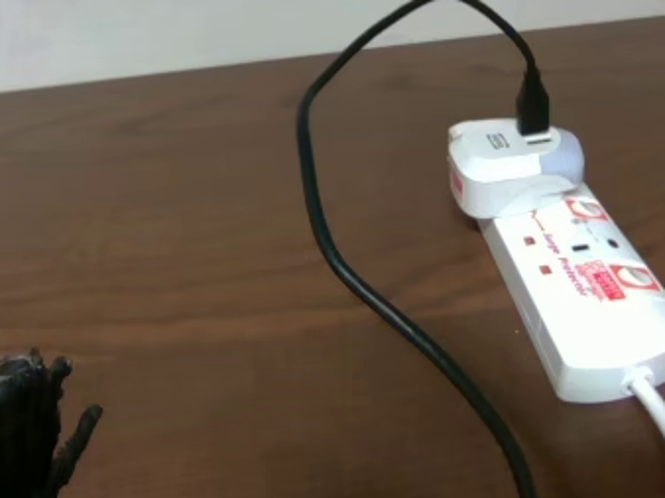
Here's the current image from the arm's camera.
Sideways adjustment for the white adapter at (514, 172)?
Right 0.076 m.
Tell me how far into the scene the white adapter at (514, 172) sits, measured from the camera.
0.327 m.
